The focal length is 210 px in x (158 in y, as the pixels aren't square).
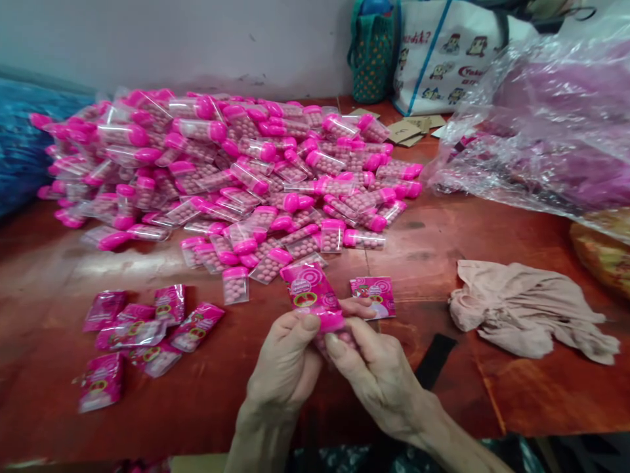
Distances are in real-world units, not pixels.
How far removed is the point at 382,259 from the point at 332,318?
0.592ft

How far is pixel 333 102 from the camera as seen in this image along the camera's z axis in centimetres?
57.4

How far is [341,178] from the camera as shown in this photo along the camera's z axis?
0.359 meters

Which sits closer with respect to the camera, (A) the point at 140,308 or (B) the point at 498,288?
(B) the point at 498,288

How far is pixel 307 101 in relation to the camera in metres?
0.601

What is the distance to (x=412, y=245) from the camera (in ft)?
1.057

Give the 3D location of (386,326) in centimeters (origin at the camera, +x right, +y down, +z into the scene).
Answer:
(9.8, 16.2, 27.1)

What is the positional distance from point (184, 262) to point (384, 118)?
2.016ft

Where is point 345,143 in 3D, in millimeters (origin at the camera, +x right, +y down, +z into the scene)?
(56, -222, 362)

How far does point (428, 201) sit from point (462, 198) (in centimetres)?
6.4

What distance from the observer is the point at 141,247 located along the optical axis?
42.7cm

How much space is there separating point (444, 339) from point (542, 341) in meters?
0.108

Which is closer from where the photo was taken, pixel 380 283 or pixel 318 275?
pixel 318 275

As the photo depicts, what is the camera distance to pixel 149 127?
1.292 ft

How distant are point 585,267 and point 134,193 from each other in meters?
0.740

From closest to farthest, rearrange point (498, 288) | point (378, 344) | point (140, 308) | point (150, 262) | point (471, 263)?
point (378, 344)
point (498, 288)
point (471, 263)
point (140, 308)
point (150, 262)

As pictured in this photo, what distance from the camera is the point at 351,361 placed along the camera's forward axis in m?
0.161

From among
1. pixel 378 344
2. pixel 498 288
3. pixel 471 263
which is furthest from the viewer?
pixel 471 263

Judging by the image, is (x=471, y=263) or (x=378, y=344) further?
(x=471, y=263)

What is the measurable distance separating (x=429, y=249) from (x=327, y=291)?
219 mm

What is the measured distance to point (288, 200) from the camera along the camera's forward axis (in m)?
0.340

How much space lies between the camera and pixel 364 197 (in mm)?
336

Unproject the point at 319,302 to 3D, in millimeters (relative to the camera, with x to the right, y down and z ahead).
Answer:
(5, 78, 185)
